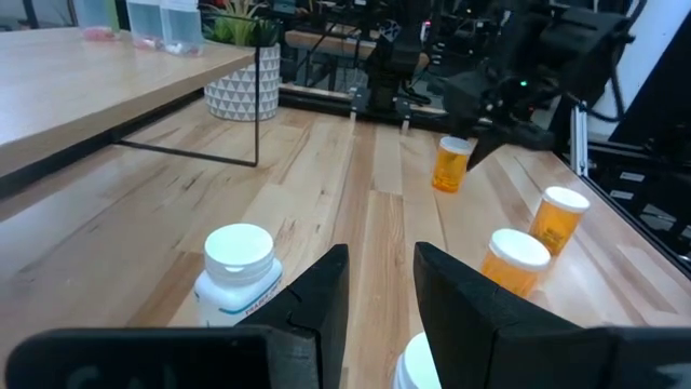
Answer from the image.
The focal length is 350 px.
How far forward until the jaws are level with the white cap at (x=516, y=247)? I need it in cm. -> Roughly 14.4 cm ahead of the tips.
Suppose you drive the end effector forward by 9.9 cm. Would you still come up short of the white bottle at (x=235, y=285)? -> No
up or down in the picture so the gripper points at the white bottle at (x=235, y=285) -> Move down in the image.
Where is the white cap at (x=516, y=247) left-right relative to the gripper fingers, and how far? I need it in cm. -> 11.9 cm right, roughly.
How far should you strafe to line up with the white bottle at (x=235, y=285)? I need it in cm. -> Roughly 7.4 cm left.
